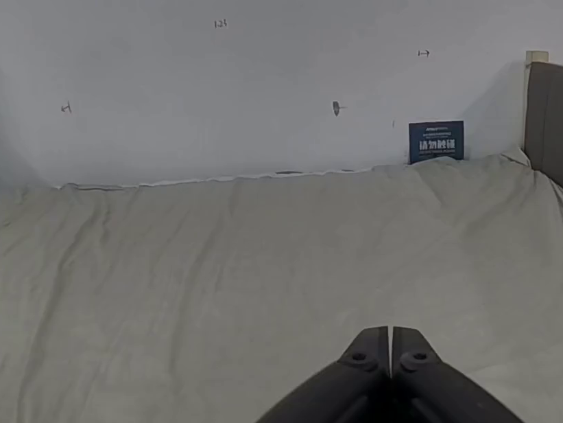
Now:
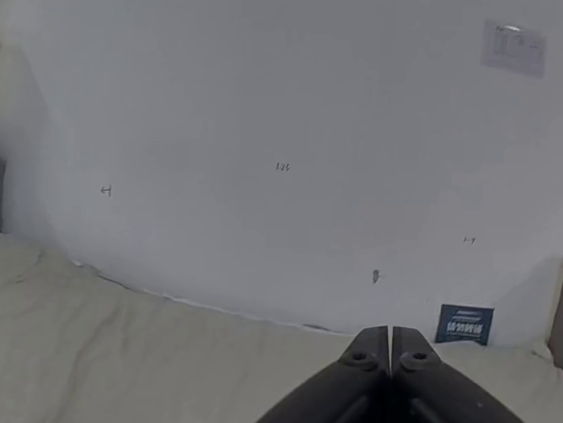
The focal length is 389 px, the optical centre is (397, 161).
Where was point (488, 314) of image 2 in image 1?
[458, 127]
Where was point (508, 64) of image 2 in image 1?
out of view
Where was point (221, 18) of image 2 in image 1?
out of view
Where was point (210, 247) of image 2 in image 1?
[172, 124]
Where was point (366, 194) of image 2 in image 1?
[308, 28]
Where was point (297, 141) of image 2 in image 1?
out of view
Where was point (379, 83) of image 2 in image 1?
out of view
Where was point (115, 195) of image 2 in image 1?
[74, 108]
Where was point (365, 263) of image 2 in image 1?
[322, 97]
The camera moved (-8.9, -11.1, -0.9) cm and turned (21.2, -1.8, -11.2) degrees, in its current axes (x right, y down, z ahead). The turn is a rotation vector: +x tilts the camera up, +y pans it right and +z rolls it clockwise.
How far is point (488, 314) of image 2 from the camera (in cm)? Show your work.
In image 1: (458, 127)
Lens distortion: too large to triangulate
Depth ≈ 117.8 cm
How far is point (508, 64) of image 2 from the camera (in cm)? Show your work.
In image 1: out of view, so can't triangulate
Depth ≈ 121.4 cm
